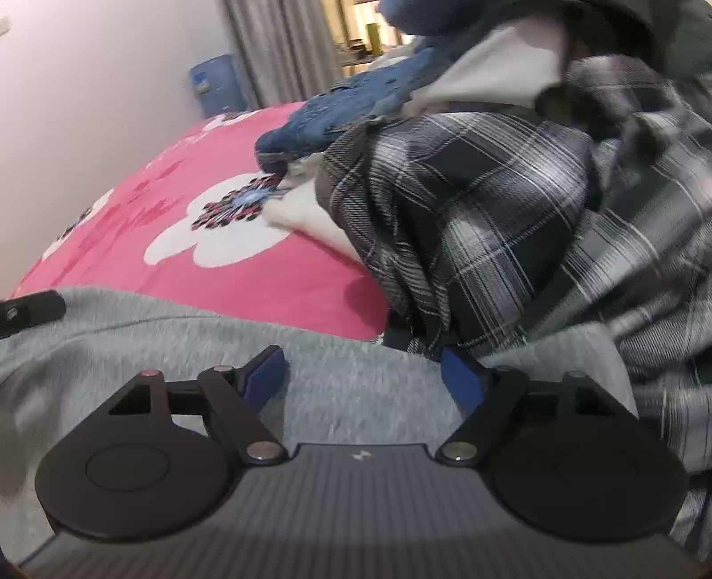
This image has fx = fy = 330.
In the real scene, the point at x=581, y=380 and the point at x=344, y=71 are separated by 1.906 m, point to point.
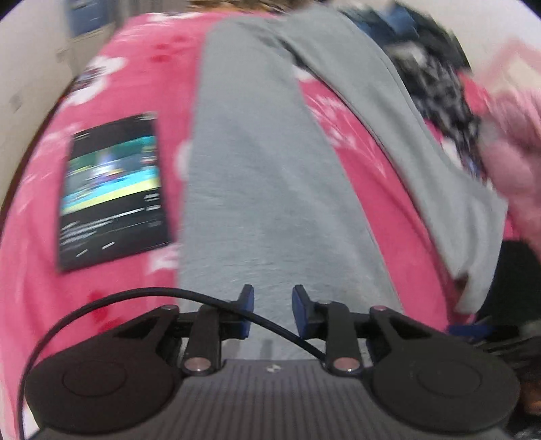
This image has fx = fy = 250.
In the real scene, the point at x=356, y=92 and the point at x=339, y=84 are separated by 0.038 m, point to point.
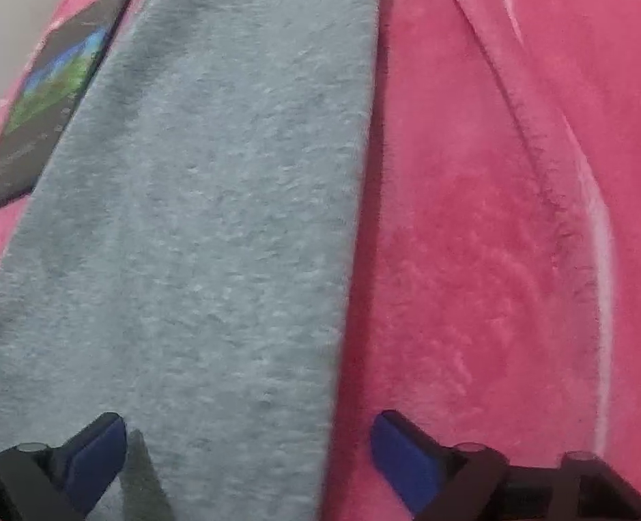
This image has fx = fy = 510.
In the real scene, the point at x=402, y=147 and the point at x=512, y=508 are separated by 0.111 m, point to point.
